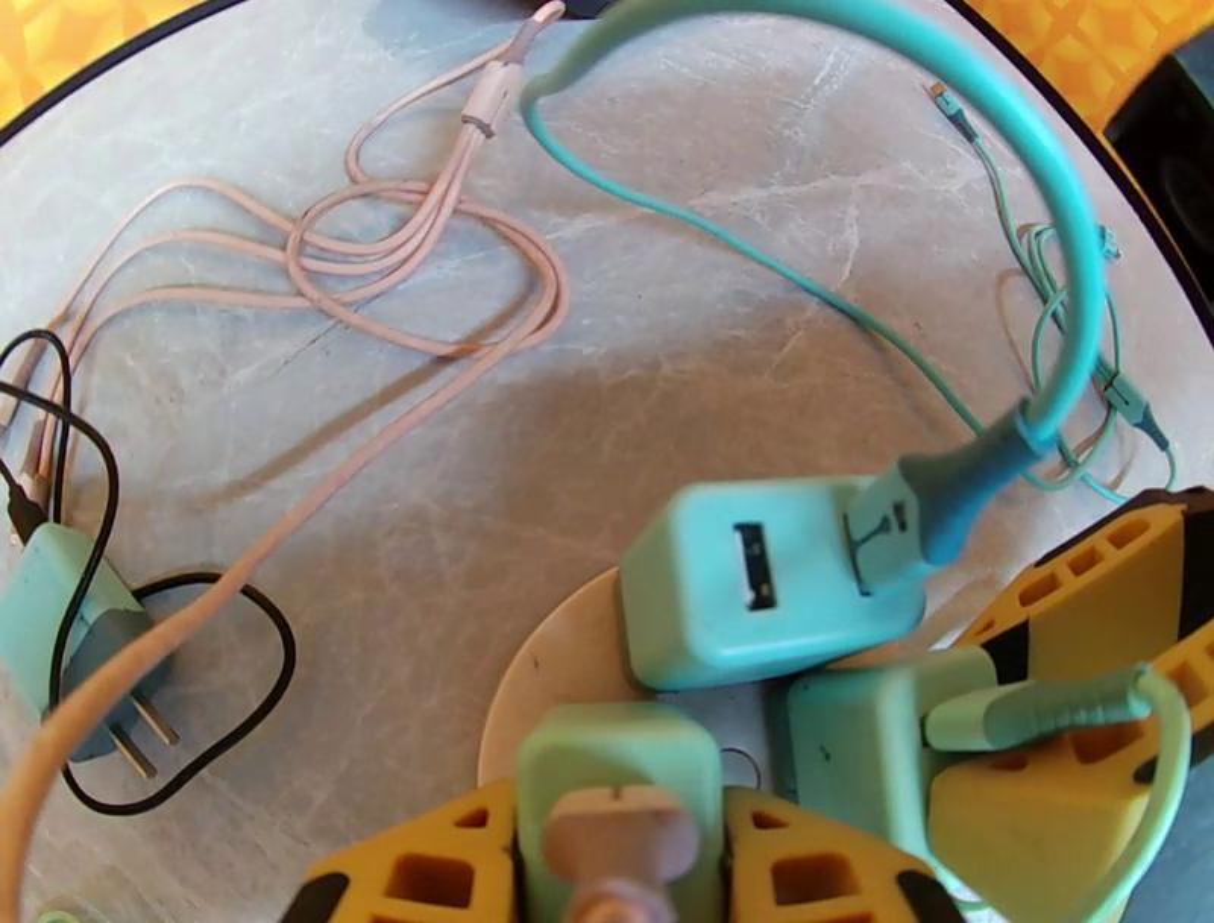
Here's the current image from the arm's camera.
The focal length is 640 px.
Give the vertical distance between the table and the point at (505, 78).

It's 0.038 m up.

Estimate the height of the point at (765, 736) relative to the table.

It's 0.031 m up.

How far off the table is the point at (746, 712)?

Its height is 0.030 m.

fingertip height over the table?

The drop is 0.054 m.

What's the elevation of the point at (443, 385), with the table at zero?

It's 0.000 m up.

